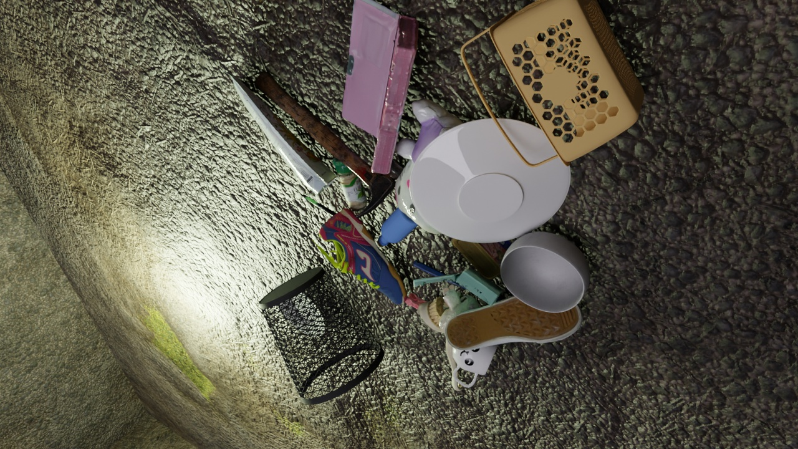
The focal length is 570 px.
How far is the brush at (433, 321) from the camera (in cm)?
117.4
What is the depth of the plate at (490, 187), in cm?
81.6
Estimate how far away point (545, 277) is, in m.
0.85
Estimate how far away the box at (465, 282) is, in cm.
94.5
